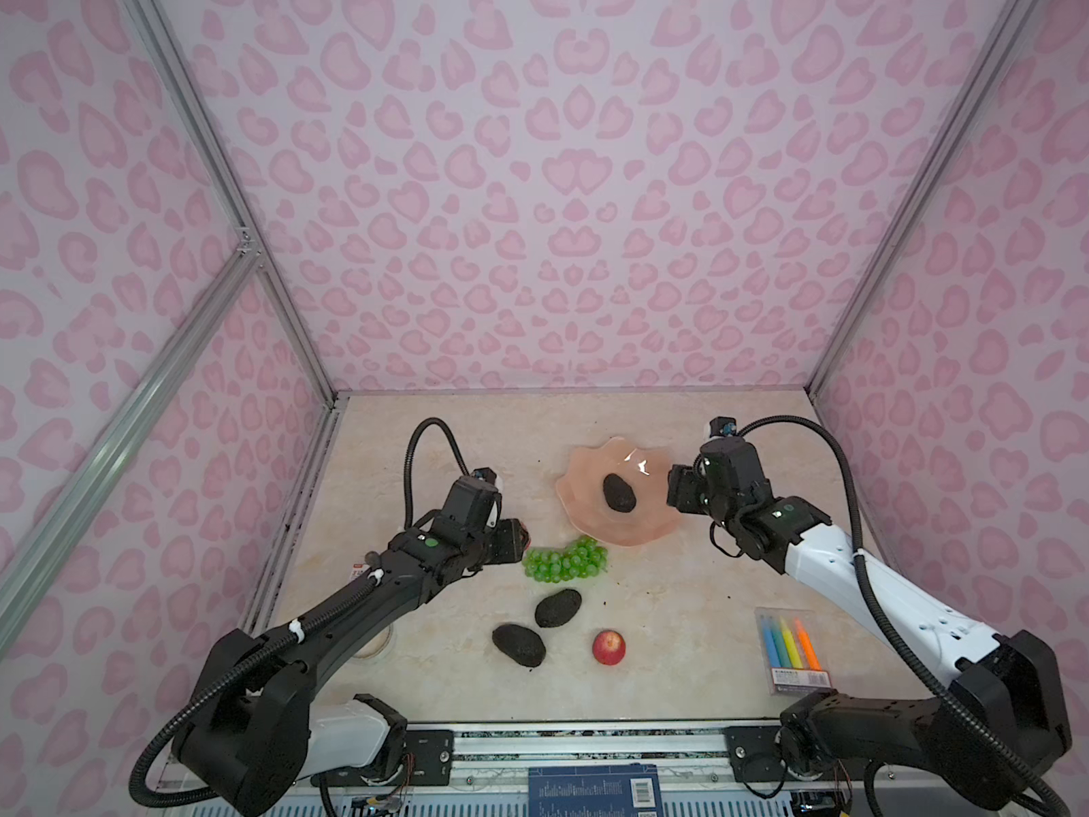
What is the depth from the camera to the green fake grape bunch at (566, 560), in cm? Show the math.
Edges: (523, 570), (608, 551)
Actual size ≈ 15.8 cm
Size in pixels = √((608 − 523)² + (570 − 551)²) = 87 px
Focal length ≈ 510 px
Distance from the camera = focal length × actual size / size in pixels = 510 × 15.8 / 87 = 92.6 cm
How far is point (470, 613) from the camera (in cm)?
89.1
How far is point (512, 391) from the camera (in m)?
1.256
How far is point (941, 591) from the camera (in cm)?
89.1
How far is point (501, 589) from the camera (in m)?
0.917
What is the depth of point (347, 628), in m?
0.485
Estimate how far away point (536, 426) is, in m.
1.180
